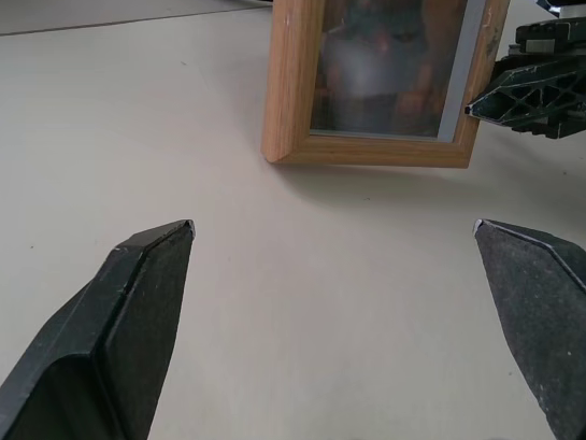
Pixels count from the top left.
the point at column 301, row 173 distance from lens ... 0.232 metres
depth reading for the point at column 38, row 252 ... 0.163 metres
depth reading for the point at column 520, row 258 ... 0.085 metres
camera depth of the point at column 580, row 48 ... 0.220 metres
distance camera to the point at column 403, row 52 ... 0.218 metres
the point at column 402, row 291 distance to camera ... 0.204 metres
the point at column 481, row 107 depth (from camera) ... 0.229 metres
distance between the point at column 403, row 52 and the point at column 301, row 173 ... 0.083 metres
